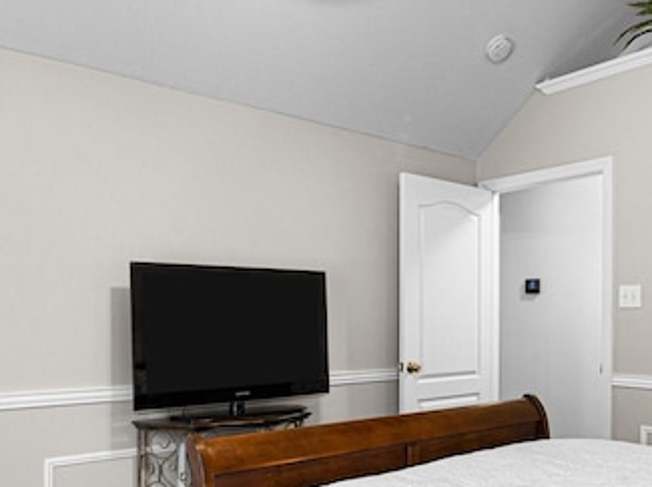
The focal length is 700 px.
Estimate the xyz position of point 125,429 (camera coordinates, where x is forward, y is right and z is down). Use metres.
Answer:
(3.05, -0.87, 0.82)

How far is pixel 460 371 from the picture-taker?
406 cm

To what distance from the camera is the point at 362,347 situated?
388 centimetres

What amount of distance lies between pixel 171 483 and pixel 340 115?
6.72 feet

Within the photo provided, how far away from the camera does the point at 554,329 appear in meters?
5.02

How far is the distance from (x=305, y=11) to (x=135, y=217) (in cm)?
118

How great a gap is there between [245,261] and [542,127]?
6.24 ft

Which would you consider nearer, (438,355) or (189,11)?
(189,11)

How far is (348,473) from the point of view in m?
2.00

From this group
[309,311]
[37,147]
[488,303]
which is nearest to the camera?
[37,147]

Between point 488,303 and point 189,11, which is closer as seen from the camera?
point 189,11

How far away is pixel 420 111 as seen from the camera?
3.98 meters

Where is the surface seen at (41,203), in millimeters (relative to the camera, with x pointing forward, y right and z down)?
(2915, -1137, -149)

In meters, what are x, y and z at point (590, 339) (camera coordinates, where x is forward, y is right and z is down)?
(4.78, 1.86, 0.68)

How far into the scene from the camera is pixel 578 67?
4.07 m

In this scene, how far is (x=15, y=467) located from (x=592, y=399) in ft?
12.1

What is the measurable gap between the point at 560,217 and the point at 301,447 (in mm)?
3718

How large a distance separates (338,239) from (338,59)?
921 millimetres

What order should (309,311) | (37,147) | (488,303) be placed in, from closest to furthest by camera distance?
(37,147) < (309,311) < (488,303)

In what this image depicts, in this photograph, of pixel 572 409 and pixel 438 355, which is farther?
pixel 572 409

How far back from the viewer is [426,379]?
12.8 feet

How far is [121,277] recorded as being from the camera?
308 cm

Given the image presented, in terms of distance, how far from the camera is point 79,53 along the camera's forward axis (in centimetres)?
303
